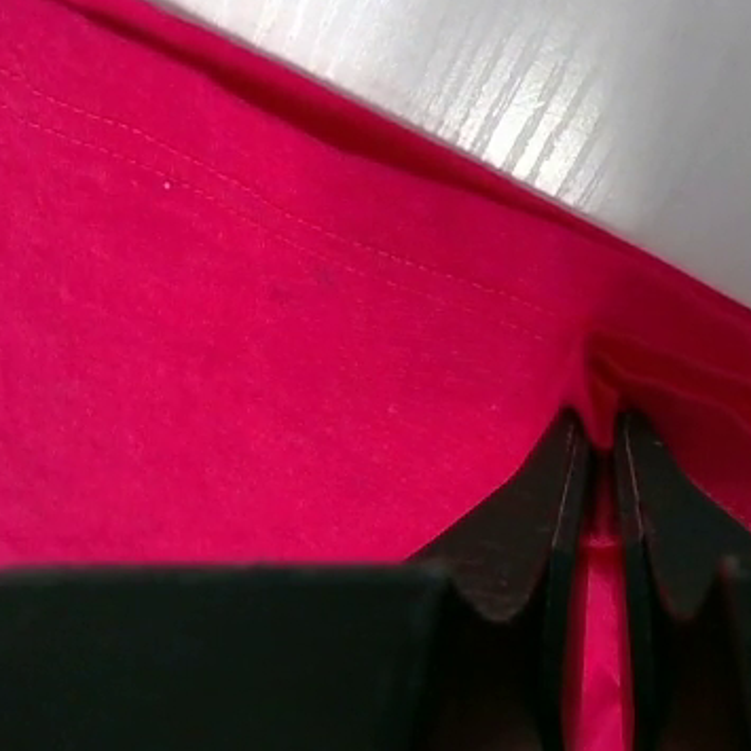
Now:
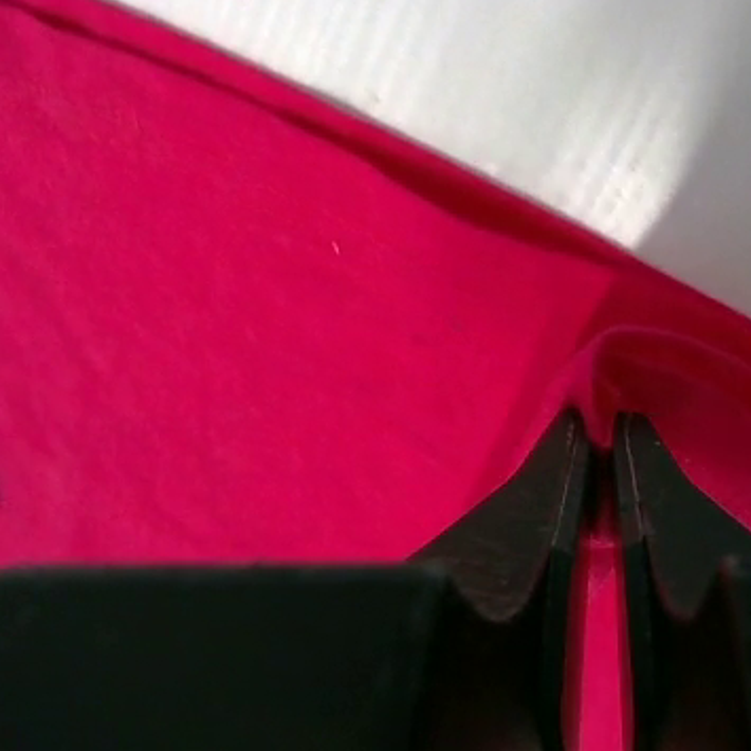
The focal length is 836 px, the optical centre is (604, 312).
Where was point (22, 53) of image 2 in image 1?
out of view
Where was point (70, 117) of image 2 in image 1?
out of view
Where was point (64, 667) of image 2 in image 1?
on the gripper
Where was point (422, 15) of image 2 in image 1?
out of view
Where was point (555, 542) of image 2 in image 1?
on the gripper
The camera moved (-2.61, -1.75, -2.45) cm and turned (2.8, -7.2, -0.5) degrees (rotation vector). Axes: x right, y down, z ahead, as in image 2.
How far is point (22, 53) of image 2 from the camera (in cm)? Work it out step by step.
Match in image 1: out of view, so can't triangulate
Depth ≈ 16.8 cm
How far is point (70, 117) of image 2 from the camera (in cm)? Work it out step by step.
Match in image 1: out of view, so can't triangulate
Depth ≈ 17.2 cm
